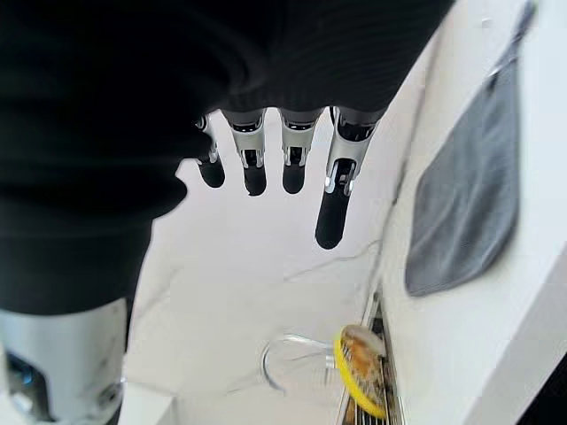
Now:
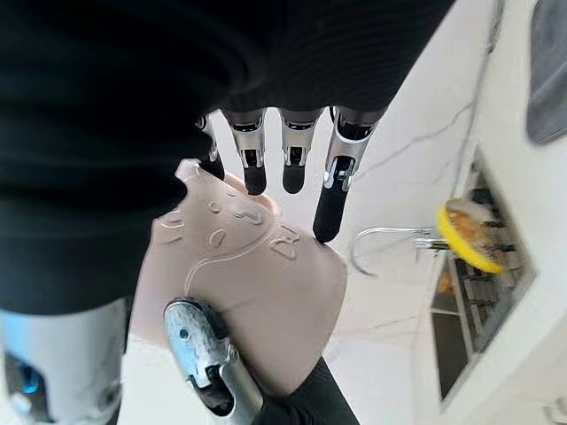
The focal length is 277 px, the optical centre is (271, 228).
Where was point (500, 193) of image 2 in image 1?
[388, 330]
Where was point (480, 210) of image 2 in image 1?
[377, 340]
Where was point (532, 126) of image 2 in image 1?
[407, 278]
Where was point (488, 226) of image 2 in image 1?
[381, 360]
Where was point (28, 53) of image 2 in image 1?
on the gripper
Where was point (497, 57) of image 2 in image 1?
[397, 210]
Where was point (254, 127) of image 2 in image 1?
on the gripper
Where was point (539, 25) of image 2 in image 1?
[421, 195]
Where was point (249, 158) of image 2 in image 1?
on the gripper
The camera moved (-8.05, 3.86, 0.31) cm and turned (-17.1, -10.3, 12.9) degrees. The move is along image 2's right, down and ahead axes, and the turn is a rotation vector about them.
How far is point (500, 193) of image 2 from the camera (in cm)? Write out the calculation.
Match in image 1: (388, 330)
Lens distortion: small
Without the rotation = (388, 330) rotated by (17.1, 10.3, -12.9) degrees = (456, 214)
Parallax in x = 456 - 500 = -44 px
Pixels from centre = 456 - 271 = 185 px
Depth = (focal length * move right - pixels from centre * move ahead) / parallax = (277 * (-8.05) - 185 * 0.31) / (-44) = (-2229.85 - 57.35) / (-44) = -2287.2 / (-44) = 52.0 cm
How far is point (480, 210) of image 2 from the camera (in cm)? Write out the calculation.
Match in image 1: (377, 340)
Lens distortion: small
Without the rotation = (377, 340) rotated by (17.1, 10.3, -12.9) degrees = (445, 226)
Parallax in x = 445 - 480 = -35 px
Pixels from centre = 445 - 271 = 174 px
Depth = (focal length * move right - pixels from centre * move ahead) / parallax = (277 * (-8.05) - 174 * 0.31) / (-35) = (-2229.85 - 53.94) / (-35) = -2283.79 / (-35) = 65.3 cm
